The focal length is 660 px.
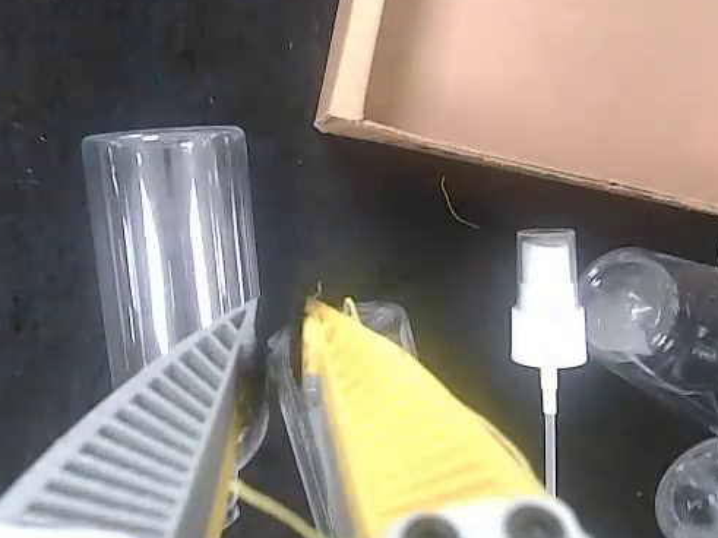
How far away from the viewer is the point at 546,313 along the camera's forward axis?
209 mm

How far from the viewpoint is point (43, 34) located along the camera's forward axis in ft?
0.628

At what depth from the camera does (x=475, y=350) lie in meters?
0.224

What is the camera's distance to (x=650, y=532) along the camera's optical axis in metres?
0.241

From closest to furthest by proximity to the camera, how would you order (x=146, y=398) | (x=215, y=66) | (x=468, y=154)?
(x=146, y=398) < (x=468, y=154) < (x=215, y=66)

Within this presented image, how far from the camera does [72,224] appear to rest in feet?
0.652

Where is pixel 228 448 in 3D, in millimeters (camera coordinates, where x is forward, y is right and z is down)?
(104, -20, 28)

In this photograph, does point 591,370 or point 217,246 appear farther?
point 591,370

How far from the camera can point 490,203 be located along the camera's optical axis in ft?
0.717

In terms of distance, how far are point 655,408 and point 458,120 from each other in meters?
0.121

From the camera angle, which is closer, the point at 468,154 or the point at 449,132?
the point at 468,154

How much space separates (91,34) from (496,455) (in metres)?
0.170

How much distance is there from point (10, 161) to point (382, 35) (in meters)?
0.119

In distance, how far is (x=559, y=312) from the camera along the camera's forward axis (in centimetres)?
20.9

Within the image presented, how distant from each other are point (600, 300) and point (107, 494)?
17.3cm

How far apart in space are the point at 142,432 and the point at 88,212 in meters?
0.124

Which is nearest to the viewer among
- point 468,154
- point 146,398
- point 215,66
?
point 146,398

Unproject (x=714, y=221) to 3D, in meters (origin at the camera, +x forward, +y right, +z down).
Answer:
(0.232, 0.121, -0.016)

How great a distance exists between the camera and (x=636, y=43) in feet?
0.714

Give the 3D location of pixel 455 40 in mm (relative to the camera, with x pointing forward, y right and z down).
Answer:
(208, 31, -72)

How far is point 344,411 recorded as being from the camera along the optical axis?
105mm

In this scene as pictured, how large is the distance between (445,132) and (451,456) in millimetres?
138
